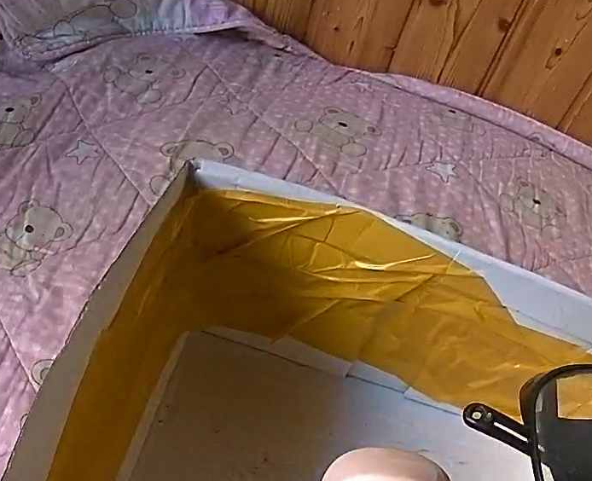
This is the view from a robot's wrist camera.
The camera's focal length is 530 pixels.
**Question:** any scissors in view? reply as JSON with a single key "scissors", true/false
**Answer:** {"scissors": false}

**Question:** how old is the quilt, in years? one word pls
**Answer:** Unknown

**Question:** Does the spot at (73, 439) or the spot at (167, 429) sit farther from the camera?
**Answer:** the spot at (167, 429)

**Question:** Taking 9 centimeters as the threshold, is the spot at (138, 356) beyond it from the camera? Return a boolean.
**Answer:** true

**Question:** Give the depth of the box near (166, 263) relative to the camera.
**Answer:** about 20.6 centimeters

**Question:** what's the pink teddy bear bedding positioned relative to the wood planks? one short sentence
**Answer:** The bedding is next to the wood planks.

